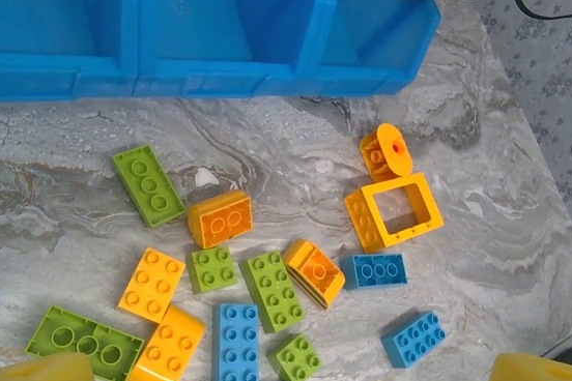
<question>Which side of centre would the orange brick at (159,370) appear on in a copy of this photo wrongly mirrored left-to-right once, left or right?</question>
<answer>right</answer>
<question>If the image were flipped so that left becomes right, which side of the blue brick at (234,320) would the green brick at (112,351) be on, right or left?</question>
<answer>right</answer>
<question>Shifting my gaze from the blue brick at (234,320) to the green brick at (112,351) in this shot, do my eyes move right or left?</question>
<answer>left</answer>
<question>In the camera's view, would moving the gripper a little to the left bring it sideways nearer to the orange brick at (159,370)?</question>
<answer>yes</answer>
